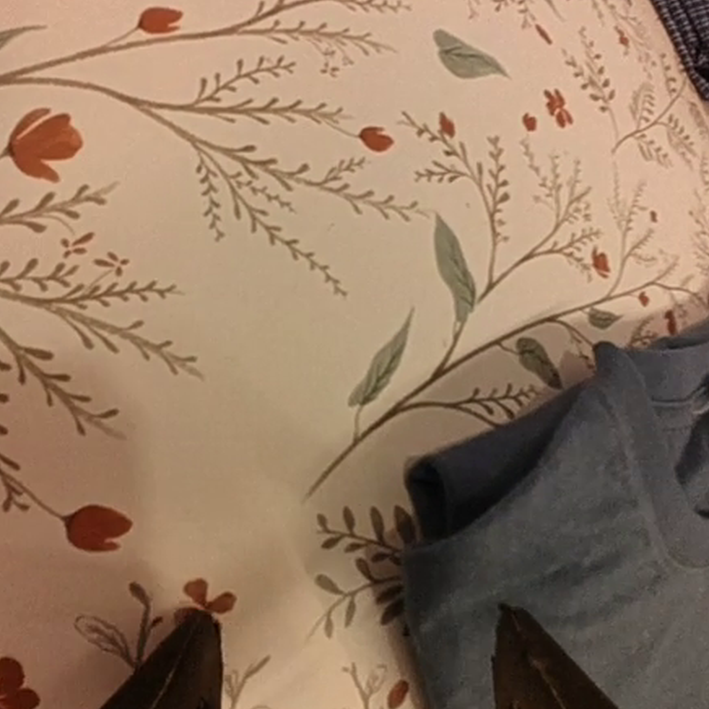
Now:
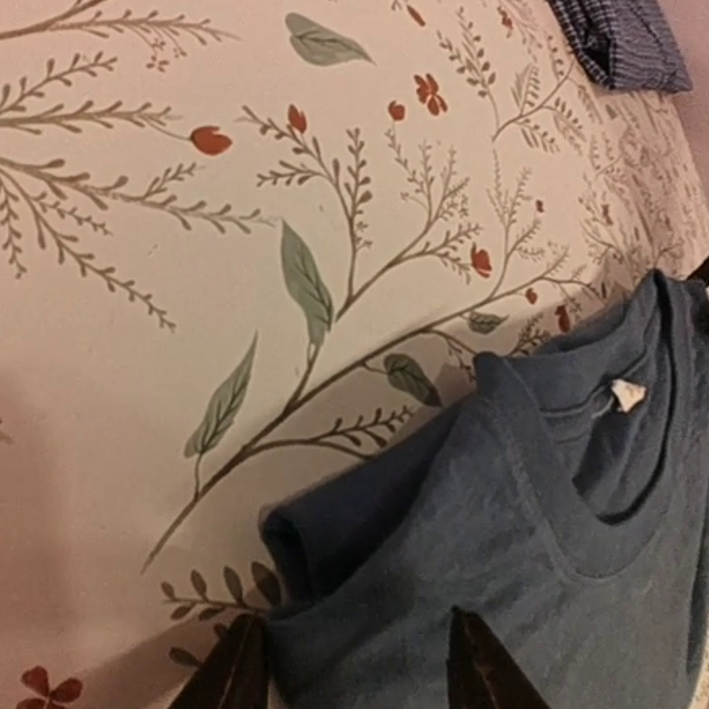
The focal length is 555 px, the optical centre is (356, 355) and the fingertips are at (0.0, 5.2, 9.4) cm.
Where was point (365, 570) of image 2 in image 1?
[492, 519]
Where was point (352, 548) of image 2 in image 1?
[483, 496]
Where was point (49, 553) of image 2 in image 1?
[225, 478]
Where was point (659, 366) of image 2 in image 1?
out of view
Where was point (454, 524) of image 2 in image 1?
[572, 483]
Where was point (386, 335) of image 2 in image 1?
[518, 320]
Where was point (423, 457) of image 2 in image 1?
[548, 425]
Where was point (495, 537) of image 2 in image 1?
[605, 503]
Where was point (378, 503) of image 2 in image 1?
[509, 459]
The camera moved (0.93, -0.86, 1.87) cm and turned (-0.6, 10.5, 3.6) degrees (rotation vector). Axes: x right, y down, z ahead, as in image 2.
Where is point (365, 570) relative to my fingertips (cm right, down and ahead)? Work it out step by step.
In image 1: (492, 519)
Lens distortion: small
Without the rotation = (492, 519) rotated by (0.6, -10.5, -3.6) degrees = (397, 503)
Disparity in y = 503 - 570 = -67 px
Pixels from centre = 503 - 355 = 148 px
Depth = (focal length * move down - pixels from centre * move ahead) / disparity = (555 * (-0.86) - 148 * 1.87) / (-67) = (-477.3 - 276.76) / (-67) = -754.06 / (-67) = 11.3 cm
Right of the camera: about 0.2 cm
Down from the camera: about 4.6 cm
From the fingertips = (right, down, depth) - fingertips = (0.2, 4.6, 11.3) - (0.0, 5.2, 9.4) = (0.2, -0.6, 1.9) cm
Between the fingers? no
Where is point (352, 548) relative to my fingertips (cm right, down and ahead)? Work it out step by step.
In image 1: (483, 496)
Lens distortion: small
Without the rotation = (483, 496) rotated by (0.6, -10.5, -3.6) degrees = (387, 481)
Disparity in y = 481 - 548 = -67 px
Pixels from centre = 481 - 355 = 126 px
Depth = (focal length * move down - pixels from centre * move ahead) / disparity = (555 * (-0.86) - 126 * 1.87) / (-67) = (-477.3 - 235.62) / (-67) = -712.92 / (-67) = 10.6 cm
Right of the camera: about -0.1 cm
Down from the camera: about 3.9 cm
From the fingertips = (right, down, depth) - fingertips = (-0.1, 3.9, 10.6) - (0.0, 5.2, 9.4) = (-0.1, -1.3, 1.2) cm
Between the fingers? no
